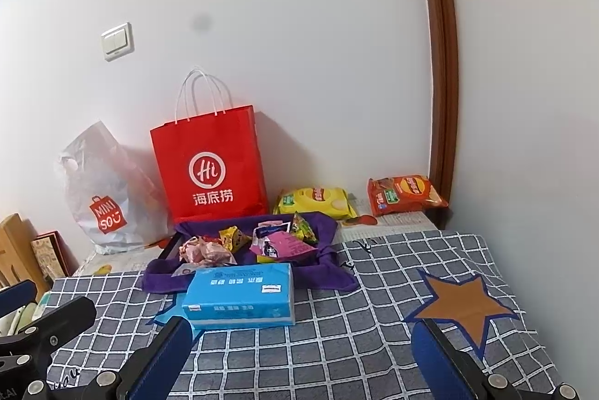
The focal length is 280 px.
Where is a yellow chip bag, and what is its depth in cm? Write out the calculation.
Location: (331, 201)
Edges: (277, 201), (349, 204)
Span in pixels = sqrt((349 - 277)^2 + (204 - 201)^2) = 72 px
Physical span ≈ 16.9 cm
Depth = focal length * physical span / span in pixels = 280 * 16.9 / 72 = 65.7 cm
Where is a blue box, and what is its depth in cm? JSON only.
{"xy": [246, 297], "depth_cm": 37.3}
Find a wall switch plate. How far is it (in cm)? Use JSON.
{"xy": [116, 39], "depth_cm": 44.8}
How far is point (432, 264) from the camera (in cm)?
47.6
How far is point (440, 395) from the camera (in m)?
0.080
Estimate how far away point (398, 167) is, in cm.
71.8
